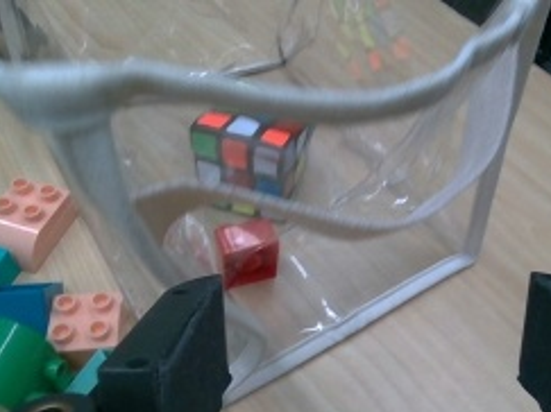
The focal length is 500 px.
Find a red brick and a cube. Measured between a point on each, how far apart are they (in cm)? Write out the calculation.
Red brick: pixel (246, 250), depth ≈ 25.9 cm
Cube: pixel (250, 148), depth ≈ 27.0 cm
Offset in the image plane ≈ 5.6 cm
Depth offset = 27.0 - 25.9 = 1.1 cm
Total distance = sqrt(offset in the image plane^2 + depth offset^2) = sqrt(5.6^2 + 1.1^2) = 5.7 cm
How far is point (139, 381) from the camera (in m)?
0.063
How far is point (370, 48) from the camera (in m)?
0.454
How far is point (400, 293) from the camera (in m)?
0.290
